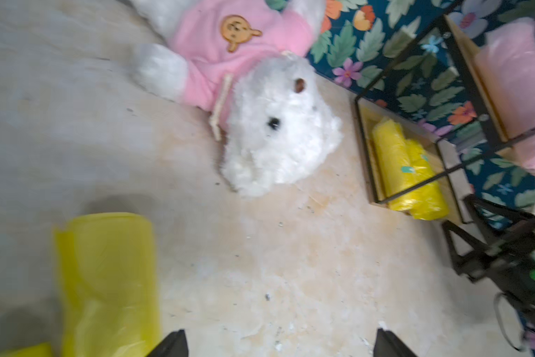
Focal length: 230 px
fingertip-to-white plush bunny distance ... 24.7 cm.
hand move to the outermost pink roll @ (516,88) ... Right: 25.3 cm / up: 8.4 cm / forward: 22.1 cm.
